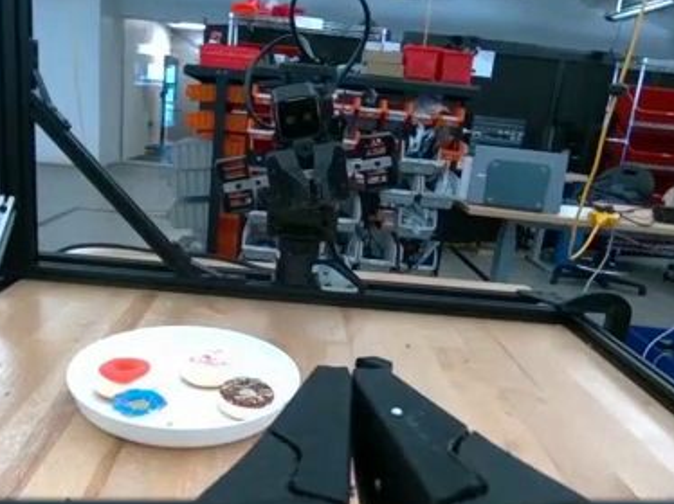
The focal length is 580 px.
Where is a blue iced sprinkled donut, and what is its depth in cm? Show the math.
Position in the image: (137, 402)
Edges: (112, 403), (164, 403)
Size in pixels = 164 - 112 = 52 px
Real size: about 3.9 cm
Depth = focal length * real size / size in pixels = 580 * 3.9 / 52 = 43.5 cm
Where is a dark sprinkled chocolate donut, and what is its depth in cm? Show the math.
Position in the image: (245, 391)
Edges: (220, 392), (273, 392)
Size in pixels = 273 - 220 = 53 px
Real size: about 4.3 cm
Depth = focal length * real size / size in pixels = 580 * 4.3 / 53 = 47.1 cm
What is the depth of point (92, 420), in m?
0.429
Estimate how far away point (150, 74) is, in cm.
471.9
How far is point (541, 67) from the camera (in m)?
3.627
